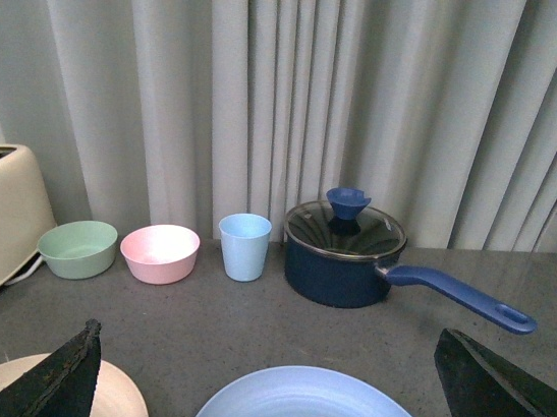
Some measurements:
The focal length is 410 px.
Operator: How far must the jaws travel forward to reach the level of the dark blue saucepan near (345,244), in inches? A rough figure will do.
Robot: 15in
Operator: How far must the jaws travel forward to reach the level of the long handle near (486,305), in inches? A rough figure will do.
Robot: 10in
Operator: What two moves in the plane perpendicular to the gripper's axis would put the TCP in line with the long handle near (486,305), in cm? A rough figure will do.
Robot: right by 25cm; down by 19cm
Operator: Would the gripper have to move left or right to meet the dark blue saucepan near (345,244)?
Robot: right
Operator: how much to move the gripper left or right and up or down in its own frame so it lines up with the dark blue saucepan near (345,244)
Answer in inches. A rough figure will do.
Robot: right by 5in; down by 7in
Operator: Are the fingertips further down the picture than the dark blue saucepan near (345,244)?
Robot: yes
